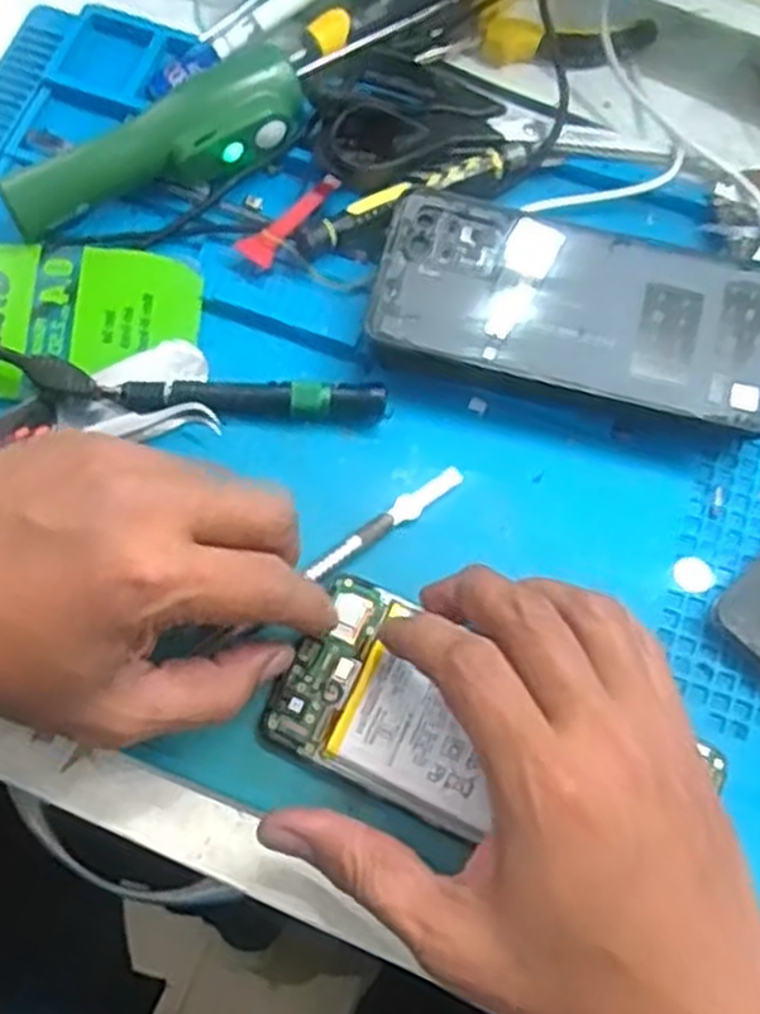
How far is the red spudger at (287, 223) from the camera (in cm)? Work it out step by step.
Opposite edges: (241, 257), (340, 184)
Actual size ≈ 5.3 cm
Apparent size = √((340 − 241)² + (257 − 184)²) = 123 px
Focal length ≈ 940 px
Distance from the camera = focal length × actual size ÷ apparent size = 940 × 5.3 ÷ 123 = 40.5 cm
